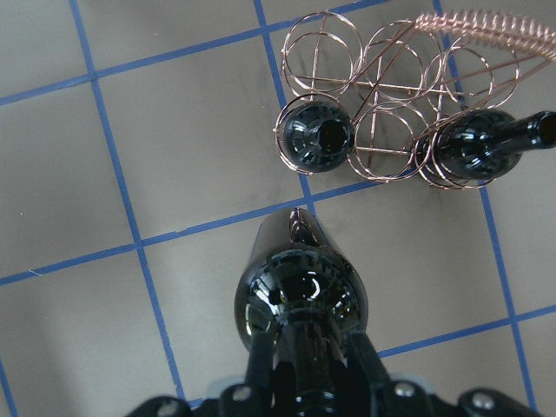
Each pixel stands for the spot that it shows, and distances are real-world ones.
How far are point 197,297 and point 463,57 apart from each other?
493 mm

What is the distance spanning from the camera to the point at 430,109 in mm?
548

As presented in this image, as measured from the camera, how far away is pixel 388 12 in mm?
544

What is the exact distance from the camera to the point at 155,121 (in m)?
0.55

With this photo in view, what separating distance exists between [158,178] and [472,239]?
44.3 cm

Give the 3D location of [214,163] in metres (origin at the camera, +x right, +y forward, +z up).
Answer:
(-0.095, 0.552, 0.058)

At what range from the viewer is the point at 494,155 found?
372 mm

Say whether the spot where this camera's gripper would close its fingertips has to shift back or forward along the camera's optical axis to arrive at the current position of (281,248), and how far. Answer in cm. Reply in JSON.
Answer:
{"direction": "forward", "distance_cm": 5.1}

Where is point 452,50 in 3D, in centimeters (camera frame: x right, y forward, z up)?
(23.0, 54.5, 21.1)

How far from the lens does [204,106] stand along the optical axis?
1.798 feet

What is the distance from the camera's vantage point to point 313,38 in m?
0.55

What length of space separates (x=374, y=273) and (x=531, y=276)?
221mm

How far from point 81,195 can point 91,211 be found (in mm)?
26

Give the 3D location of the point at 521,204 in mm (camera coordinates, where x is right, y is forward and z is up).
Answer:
(332, 557, 2)

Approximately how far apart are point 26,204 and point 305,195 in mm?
386

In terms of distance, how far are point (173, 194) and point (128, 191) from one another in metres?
0.06

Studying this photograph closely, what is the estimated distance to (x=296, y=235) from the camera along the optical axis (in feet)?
0.78

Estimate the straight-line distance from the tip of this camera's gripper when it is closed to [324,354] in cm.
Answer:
2.0

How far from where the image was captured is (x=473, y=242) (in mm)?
559

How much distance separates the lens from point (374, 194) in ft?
1.82

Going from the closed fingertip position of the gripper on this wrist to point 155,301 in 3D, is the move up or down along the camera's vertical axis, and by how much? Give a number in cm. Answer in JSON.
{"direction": "down", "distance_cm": 7.3}

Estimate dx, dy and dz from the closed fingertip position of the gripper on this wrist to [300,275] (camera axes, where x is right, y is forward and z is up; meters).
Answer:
(-0.003, 0.034, 0.026)
